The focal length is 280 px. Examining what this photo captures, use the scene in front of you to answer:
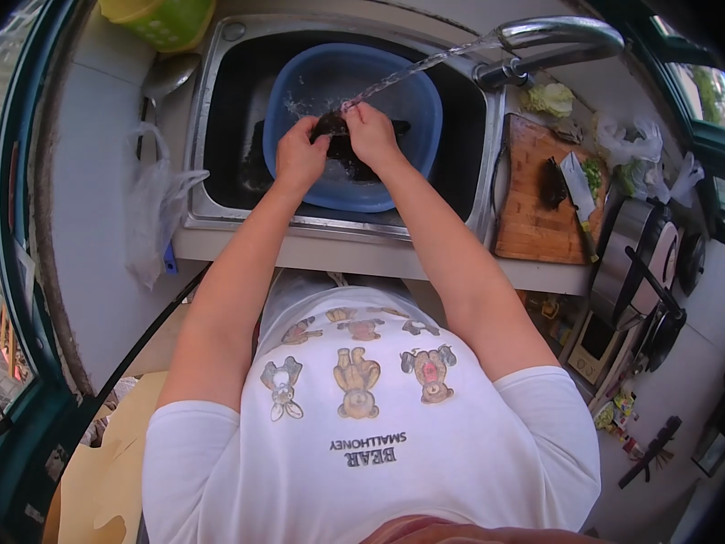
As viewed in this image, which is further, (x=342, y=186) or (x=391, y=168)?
(x=342, y=186)

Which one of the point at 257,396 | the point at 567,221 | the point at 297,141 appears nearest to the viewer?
the point at 257,396

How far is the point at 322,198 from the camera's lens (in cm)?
53.4

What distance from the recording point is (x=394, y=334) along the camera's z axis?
0.866 ft

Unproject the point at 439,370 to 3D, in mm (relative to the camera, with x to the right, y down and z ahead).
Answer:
(69, 87, 230)

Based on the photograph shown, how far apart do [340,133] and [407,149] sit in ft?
0.762

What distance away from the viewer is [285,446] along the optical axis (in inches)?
6.68

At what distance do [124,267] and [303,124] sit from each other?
39.0 centimetres

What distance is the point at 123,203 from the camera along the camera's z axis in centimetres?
32.1

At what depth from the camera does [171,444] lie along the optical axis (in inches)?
5.62

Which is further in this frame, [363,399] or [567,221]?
[567,221]

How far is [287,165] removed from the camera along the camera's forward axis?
32.5 centimetres

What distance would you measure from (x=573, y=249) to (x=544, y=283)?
115 mm

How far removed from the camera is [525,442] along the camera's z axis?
15.7 centimetres

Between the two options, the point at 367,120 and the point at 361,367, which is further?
the point at 367,120

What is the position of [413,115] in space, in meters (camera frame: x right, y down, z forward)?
(0.109, -0.326, 0.508)

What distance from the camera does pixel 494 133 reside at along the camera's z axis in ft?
1.379

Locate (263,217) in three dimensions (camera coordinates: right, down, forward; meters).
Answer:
(-0.117, -0.066, 0.313)

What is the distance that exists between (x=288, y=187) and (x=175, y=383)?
0.842 feet

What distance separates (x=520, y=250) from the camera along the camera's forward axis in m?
0.487

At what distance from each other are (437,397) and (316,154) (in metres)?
0.315

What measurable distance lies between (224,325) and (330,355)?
5.05 inches

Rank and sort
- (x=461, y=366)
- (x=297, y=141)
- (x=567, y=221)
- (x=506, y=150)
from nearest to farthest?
(x=461, y=366), (x=297, y=141), (x=506, y=150), (x=567, y=221)
